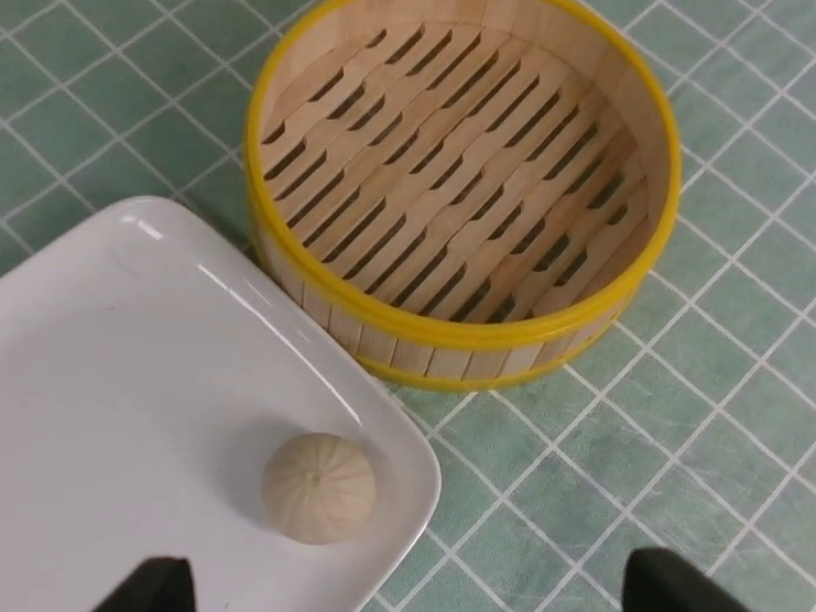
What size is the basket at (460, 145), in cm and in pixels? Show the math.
True size ≈ 22.8 cm
Edge pixels: (302, 19), (615, 318)
Apparent size = sqrt((615 - 302)^2 + (318 - 19)^2) = 433 px
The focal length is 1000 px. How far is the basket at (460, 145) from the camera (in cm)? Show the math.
Depth = focal length * true size / apparent size = 1000 * 22.8 / 433 = 52.7 cm
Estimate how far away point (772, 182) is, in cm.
60.0
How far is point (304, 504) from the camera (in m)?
0.451
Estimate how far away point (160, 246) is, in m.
0.532
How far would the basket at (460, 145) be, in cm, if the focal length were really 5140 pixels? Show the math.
Depth = focal length * true size / apparent size = 5140 * 22.8 / 433 = 270.7 cm
